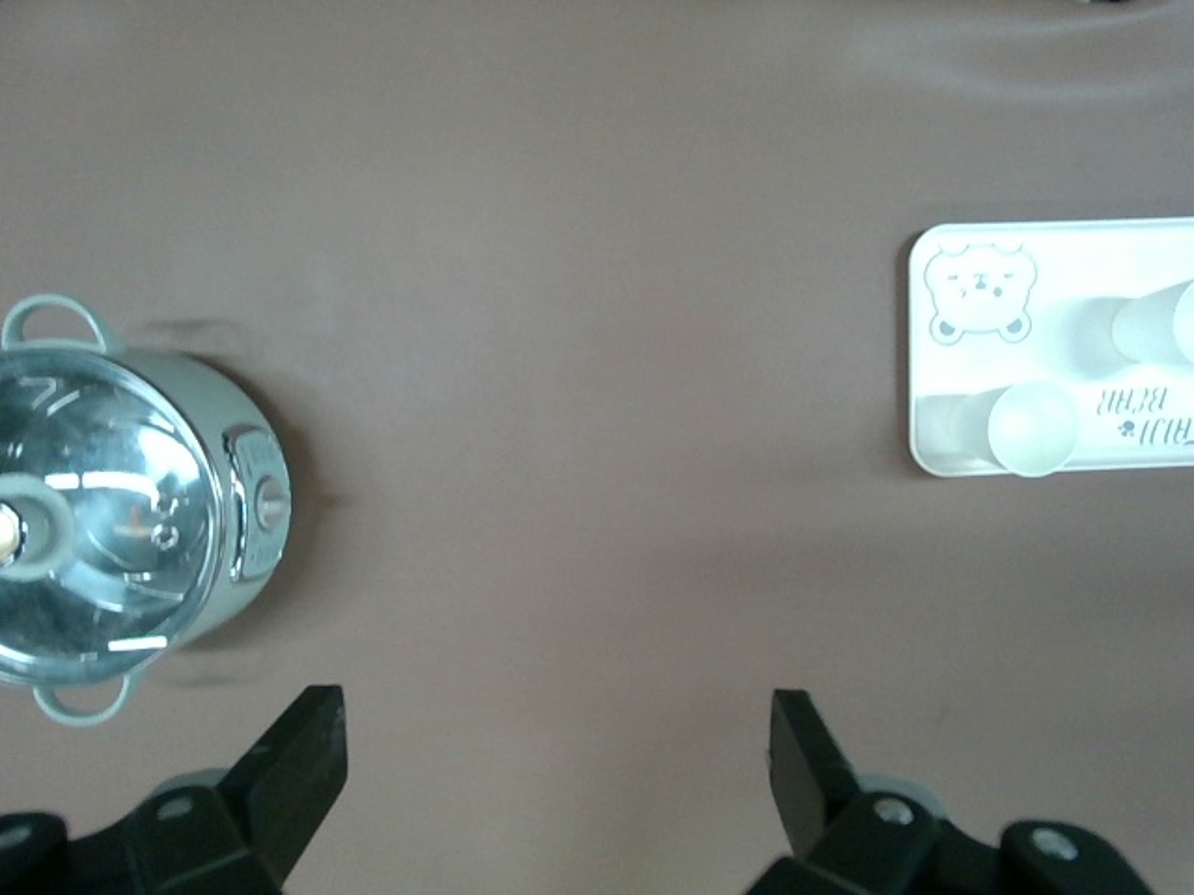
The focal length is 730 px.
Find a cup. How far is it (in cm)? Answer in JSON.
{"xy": [1153, 325], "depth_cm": 60.1}
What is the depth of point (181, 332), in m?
0.625
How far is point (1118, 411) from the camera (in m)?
0.656
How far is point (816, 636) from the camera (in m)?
0.664
